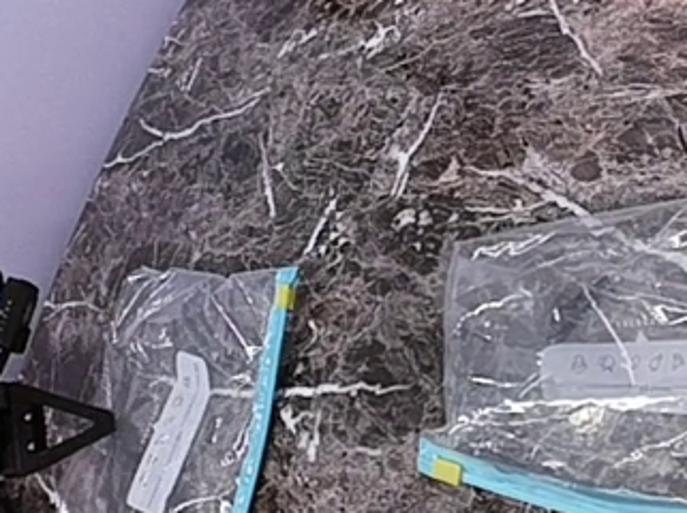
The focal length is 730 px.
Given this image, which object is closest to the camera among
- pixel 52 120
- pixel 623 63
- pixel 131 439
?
pixel 623 63

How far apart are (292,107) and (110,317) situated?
247mm

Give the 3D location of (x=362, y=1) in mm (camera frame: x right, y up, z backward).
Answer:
(11, 194, -538)

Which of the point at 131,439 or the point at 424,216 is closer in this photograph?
the point at 424,216

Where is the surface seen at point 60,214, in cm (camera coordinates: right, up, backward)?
(-32.3, 5.0, -79.9)

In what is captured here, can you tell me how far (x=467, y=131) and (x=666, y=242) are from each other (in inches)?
5.73

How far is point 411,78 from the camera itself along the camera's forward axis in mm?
455

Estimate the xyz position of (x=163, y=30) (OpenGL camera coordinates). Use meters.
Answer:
(-0.224, 0.274, -0.855)

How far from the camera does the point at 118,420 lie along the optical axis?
1.792 feet

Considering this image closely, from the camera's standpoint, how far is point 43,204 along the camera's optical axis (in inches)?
30.88

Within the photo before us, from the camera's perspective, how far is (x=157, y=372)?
53.1cm

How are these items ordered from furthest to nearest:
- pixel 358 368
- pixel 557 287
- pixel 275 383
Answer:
1. pixel 275 383
2. pixel 358 368
3. pixel 557 287

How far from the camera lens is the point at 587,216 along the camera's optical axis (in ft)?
1.048

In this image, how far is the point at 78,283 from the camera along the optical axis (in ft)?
2.315

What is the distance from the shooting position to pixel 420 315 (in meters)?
0.370

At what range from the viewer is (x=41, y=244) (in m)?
0.786

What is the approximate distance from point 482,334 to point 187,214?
327 millimetres

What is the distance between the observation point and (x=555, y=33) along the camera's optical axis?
0.383 metres

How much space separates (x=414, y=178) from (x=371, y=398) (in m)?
0.127

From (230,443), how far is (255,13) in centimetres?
40.5

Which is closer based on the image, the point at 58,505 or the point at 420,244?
the point at 420,244

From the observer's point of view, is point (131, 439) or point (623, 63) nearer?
point (623, 63)

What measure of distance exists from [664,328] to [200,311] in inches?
13.26
